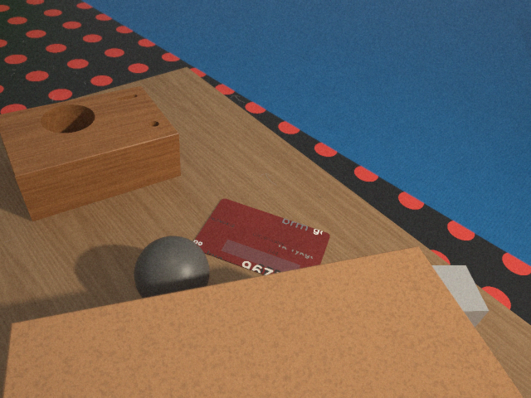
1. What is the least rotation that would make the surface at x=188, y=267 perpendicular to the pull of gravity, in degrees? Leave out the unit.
39
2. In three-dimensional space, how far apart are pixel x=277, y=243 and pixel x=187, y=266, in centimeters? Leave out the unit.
9
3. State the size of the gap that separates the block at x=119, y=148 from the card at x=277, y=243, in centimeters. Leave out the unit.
4
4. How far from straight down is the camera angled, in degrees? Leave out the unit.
46
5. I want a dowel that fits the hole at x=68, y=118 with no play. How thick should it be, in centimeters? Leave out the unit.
4
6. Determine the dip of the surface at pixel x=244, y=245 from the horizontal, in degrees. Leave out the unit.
0
